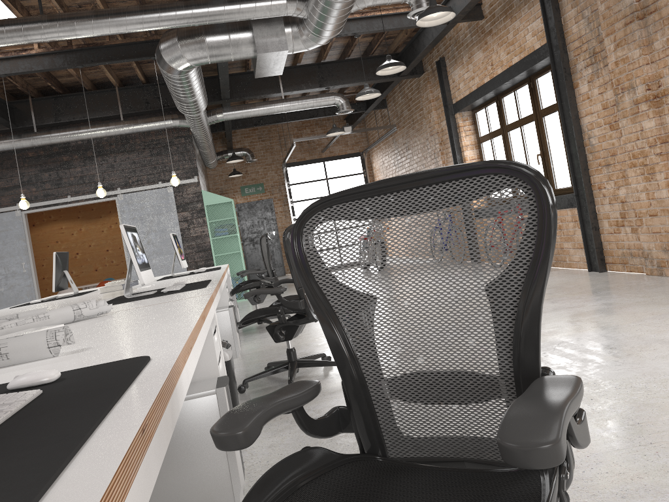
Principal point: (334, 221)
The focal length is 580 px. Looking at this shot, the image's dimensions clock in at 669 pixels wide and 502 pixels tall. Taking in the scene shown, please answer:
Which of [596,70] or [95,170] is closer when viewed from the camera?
[596,70]

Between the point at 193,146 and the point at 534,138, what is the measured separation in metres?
5.82

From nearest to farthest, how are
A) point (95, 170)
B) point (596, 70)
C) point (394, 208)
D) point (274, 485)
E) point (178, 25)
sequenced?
point (274, 485) → point (394, 208) → point (178, 25) → point (596, 70) → point (95, 170)

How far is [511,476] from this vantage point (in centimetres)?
110

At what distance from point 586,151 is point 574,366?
388 centimetres

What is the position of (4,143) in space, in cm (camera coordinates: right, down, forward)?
(-530, -125, 928)

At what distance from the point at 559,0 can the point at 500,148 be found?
288 cm

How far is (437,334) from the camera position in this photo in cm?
121

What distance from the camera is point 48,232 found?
48.0 ft

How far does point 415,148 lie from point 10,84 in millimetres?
7537

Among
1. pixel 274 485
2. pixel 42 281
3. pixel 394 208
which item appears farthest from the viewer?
pixel 42 281

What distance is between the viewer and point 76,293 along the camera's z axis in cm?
628

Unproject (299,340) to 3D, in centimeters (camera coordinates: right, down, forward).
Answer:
(-34, 114, 555)

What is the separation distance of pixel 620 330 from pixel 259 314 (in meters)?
2.41

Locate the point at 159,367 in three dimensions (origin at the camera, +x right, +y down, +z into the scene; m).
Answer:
(-0.37, 0.31, 1.22)

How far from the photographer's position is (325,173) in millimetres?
15881

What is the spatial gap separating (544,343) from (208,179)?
12581 mm

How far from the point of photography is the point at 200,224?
33.9ft

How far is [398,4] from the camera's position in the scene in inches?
357

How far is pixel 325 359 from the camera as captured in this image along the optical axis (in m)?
4.35

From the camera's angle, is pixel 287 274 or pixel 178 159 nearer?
pixel 178 159

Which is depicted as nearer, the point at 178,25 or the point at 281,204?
the point at 178,25

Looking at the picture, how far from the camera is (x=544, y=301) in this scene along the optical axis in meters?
5.33
